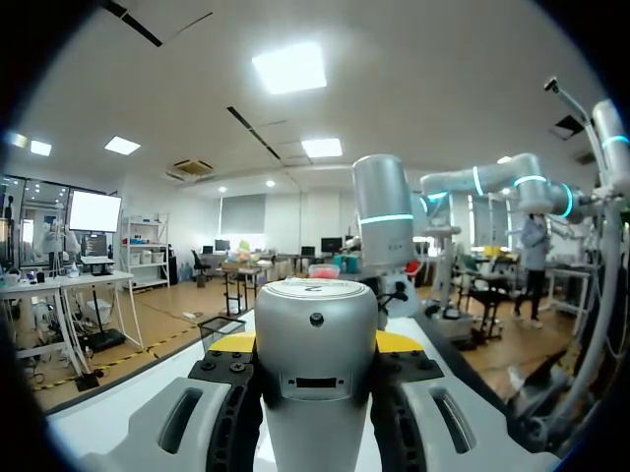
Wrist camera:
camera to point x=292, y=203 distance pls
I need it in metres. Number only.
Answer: 5.055
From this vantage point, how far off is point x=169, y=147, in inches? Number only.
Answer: 98.5
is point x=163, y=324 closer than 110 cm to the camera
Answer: no
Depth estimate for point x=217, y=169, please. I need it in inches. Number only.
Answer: 150.9
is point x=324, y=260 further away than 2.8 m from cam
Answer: yes
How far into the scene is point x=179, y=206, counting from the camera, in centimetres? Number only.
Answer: 441.2
